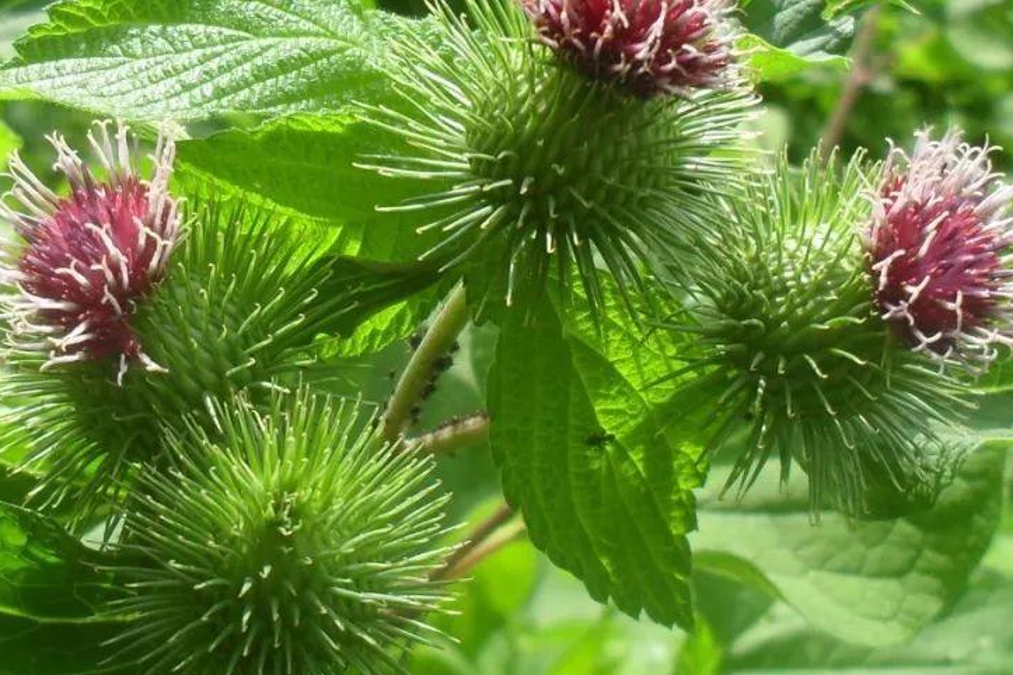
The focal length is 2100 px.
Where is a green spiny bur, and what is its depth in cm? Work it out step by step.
Pixel: (813, 352)
Edges: (748, 200), (879, 513)
Size in the image = sqrt((879 - 748)**2 + (513 - 200)**2) = 339 px
Physical size ~ 3.6 cm
Depth = focal length * physical size / size in the image = 2100 * 3.6 / 339 = 22.3 cm
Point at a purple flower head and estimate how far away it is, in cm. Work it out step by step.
Pixel: (80, 252)
Edges: (28, 349), (132, 140)
Size in the image = sqrt((132 - 28)**2 + (349 - 140)**2) = 233 px
Physical size ~ 2.4 cm
Depth = focal length * physical size / size in the image = 2100 * 2.4 / 233 = 21.6 cm
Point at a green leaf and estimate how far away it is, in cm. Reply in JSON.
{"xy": [196, 41], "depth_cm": 22.0}
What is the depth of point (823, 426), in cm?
22.1
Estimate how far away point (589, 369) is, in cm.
22.7
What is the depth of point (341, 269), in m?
0.222
